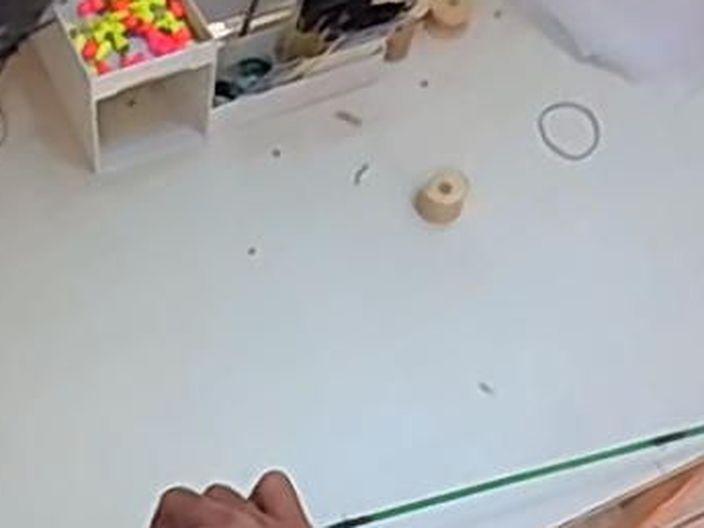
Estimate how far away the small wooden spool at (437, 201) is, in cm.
85.0
